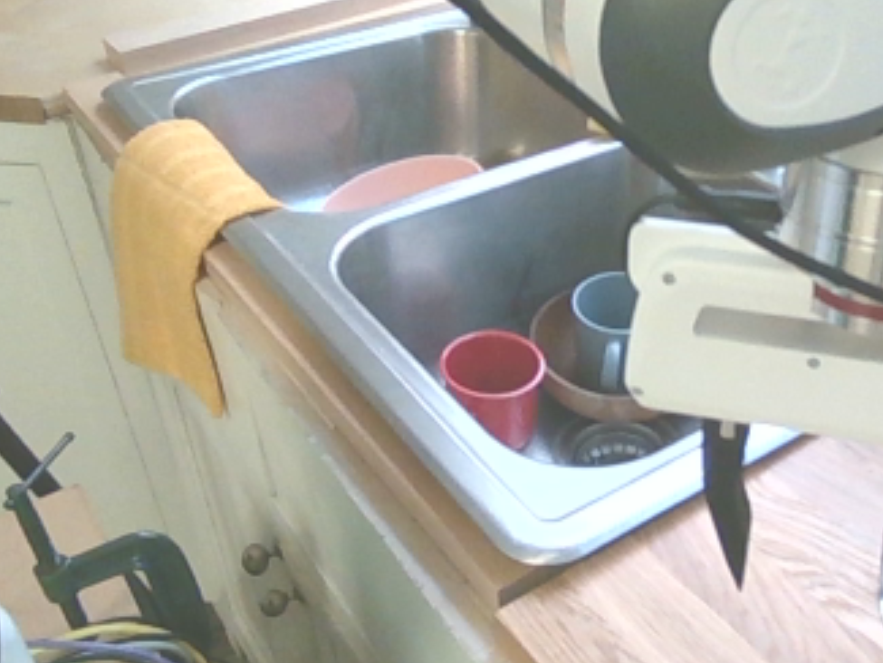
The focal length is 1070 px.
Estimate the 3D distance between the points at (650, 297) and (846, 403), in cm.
9.0
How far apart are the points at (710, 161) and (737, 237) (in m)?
0.11
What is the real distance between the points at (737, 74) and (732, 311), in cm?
14.9
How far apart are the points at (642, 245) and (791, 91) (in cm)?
14.6
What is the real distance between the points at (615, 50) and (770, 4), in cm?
4.4
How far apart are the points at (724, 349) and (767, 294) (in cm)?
3.1
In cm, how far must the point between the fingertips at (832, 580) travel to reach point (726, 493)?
7.1
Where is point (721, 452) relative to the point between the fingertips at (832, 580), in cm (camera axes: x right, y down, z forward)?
-5.6, -6.3, -2.9
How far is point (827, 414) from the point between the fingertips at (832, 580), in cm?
10.3
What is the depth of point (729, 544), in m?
0.49
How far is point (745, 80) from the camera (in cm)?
30.1
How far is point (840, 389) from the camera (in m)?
0.43
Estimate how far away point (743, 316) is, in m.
0.43
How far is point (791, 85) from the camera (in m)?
0.31
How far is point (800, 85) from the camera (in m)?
0.31
